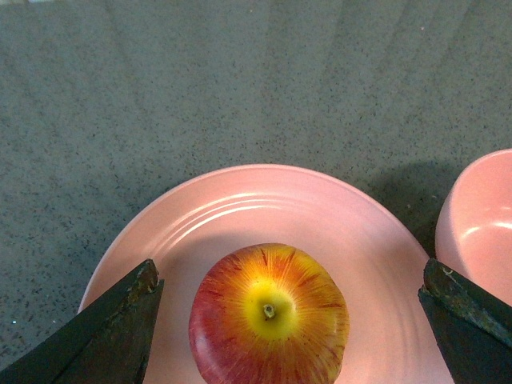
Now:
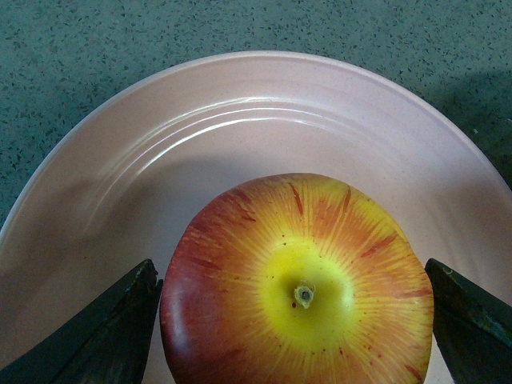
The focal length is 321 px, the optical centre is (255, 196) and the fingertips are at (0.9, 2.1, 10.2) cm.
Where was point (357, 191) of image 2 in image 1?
[300, 251]
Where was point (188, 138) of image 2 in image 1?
[203, 223]
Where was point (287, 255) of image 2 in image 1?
[259, 288]
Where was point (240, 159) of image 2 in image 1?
[238, 235]
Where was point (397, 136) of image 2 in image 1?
[346, 214]
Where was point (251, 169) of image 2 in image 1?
[244, 241]
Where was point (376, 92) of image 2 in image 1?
[327, 186]
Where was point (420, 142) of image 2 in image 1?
[361, 217]
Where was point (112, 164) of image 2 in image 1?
[154, 242]
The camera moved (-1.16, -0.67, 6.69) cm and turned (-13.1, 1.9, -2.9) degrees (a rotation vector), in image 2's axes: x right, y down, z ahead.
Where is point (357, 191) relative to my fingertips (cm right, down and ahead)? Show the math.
In image 1: (300, 251)
Lens distortion: small
With the camera's turn undone = (300, 251) rotated by (13.1, -1.9, 2.9) degrees = (288, 179)
Shift in x = 288 - 357 = -69 px
Pixels from centre = 288 - 255 = 33 px
Depth = (focal length · move right - pixels from centre · move ahead) / shift = (321 · (-1.16) - 33 · 6.69) / (-69) = (-372.36 - 220.77) / (-69) = -593.13 / (-69) = 8.6 cm
Right of the camera = (x - centre x) · depth / focal length = (357 - 255) · 8.6 / 321 = 2.7 cm
Down from the camera = (y - centre y) · depth / focal length = (191 - 196) · 8.6 / 321 = -0.1 cm
From the fingertips = (right, down, depth) - fingertips = (2.7, -0.1, 8.6) - (0.9, 2.1, 10.2) = (1.8, -2.2, -1.6) cm
Between the fingers? no
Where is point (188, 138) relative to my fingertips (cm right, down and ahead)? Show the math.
In image 1: (203, 223)
Lens distortion: small
With the camera's turn undone = (203, 223) rotated by (13.1, -1.9, 2.9) degrees = (192, 146)
Shift in y = 146 - 138 = 8 px, too small to triangulate
Depth by eye ≈ 14.1 cm
Right of the camera = (x - centre x) · depth / focal length = (188 - 255) · 14.1 / 321 = -2.9 cm
Down from the camera = (y - centre y) · depth / focal length = (138 - 196) · 14.1 / 321 = -2.5 cm
From the fingertips = (right, down, depth) - fingertips = (-2.9, -2.5, 14.1) - (0.9, 2.1, 10.2) = (-3.8, -4.6, 3.9) cm
Between the fingers? no
